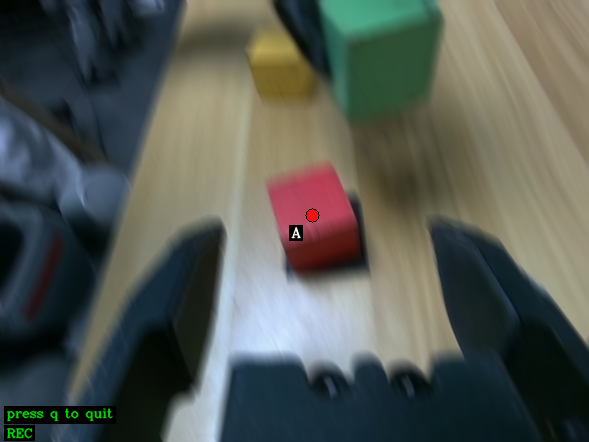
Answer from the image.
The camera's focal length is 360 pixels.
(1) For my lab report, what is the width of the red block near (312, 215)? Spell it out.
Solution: Four centimetres.
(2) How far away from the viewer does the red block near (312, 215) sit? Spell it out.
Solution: Nineteen centimetres.
